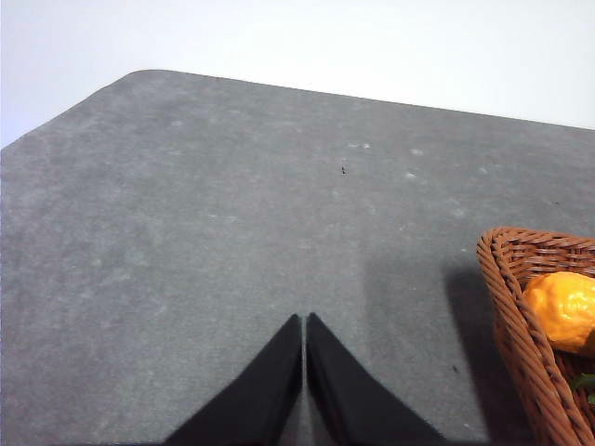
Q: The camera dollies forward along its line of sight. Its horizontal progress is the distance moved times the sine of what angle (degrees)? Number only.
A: 56
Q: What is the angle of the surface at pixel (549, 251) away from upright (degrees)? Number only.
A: 14
